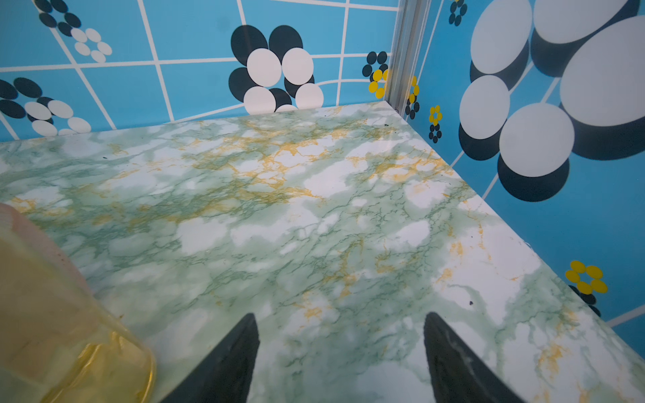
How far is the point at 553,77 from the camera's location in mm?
244

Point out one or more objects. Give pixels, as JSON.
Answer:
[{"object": "yellow glass", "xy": [52, 313]}]

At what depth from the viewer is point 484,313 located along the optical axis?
0.19 m

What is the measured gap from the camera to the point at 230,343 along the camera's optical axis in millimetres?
72

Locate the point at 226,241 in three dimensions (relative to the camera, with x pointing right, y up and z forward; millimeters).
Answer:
(-104, -40, 217)

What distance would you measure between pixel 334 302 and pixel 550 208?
0.28 m

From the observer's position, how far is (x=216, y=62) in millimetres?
367

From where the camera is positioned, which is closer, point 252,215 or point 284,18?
point 252,215

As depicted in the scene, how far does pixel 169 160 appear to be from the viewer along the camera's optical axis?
293 millimetres

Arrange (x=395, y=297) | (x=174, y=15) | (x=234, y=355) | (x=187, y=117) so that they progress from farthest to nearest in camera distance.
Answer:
1. (x=187, y=117)
2. (x=174, y=15)
3. (x=395, y=297)
4. (x=234, y=355)

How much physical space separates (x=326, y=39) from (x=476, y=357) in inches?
17.93

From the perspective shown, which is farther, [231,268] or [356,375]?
[231,268]

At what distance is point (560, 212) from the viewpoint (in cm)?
25.9

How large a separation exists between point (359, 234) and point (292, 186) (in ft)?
0.33

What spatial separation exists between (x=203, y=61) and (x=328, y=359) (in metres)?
0.42

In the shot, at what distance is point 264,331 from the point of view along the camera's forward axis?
0.550 ft

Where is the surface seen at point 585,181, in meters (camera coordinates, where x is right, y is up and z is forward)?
(0.261, 0.015, 0.235)

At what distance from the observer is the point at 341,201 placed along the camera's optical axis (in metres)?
0.26
